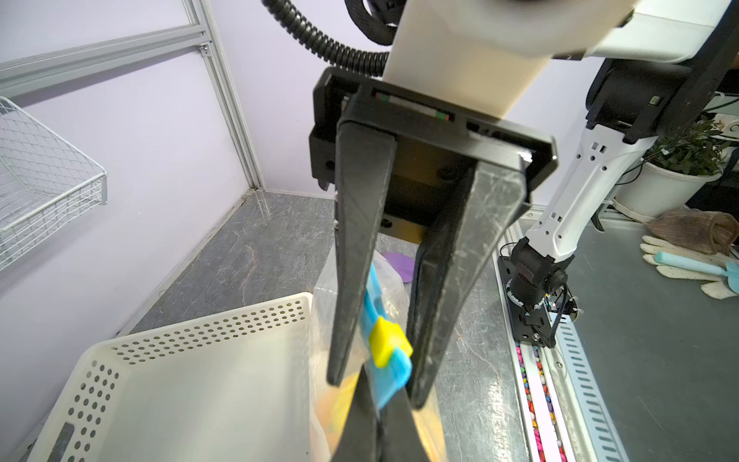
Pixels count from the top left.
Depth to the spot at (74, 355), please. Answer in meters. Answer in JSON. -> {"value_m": 0.444}
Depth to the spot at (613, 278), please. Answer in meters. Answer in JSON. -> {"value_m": 0.572}
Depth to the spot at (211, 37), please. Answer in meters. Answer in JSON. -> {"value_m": 0.630}
